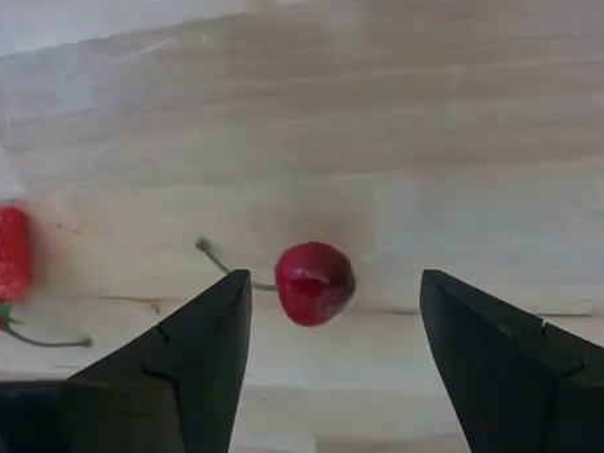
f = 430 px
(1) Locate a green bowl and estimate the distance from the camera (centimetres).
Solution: This image doesn't seem to have a green bowl in it.
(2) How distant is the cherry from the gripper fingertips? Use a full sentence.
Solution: The cherry lies roughly 1.2 cm from the fingertips.
